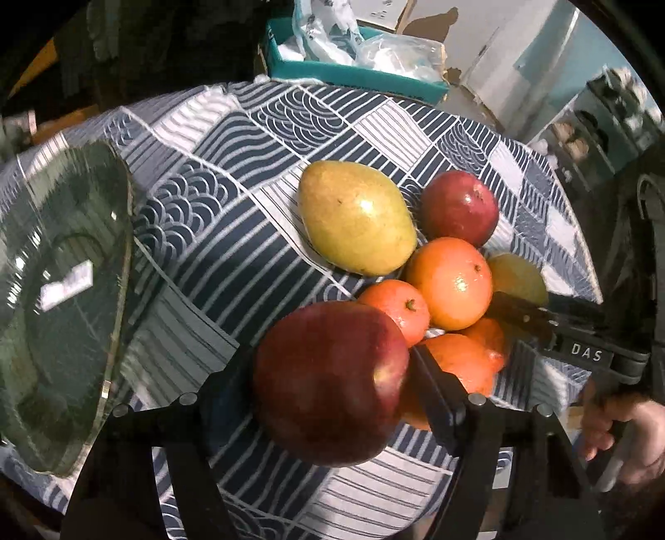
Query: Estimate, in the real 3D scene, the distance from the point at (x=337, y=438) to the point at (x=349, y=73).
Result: 46.3 centimeters
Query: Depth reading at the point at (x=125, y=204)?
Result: 9.7 centimeters
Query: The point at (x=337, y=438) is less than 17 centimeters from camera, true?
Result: Yes
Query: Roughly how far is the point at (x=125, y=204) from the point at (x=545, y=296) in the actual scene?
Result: 28.9 centimeters
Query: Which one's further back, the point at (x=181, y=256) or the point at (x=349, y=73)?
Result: The point at (x=349, y=73)
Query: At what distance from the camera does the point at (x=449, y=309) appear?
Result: 14.6 centimeters
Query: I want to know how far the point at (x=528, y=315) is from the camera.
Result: 13.5 centimeters
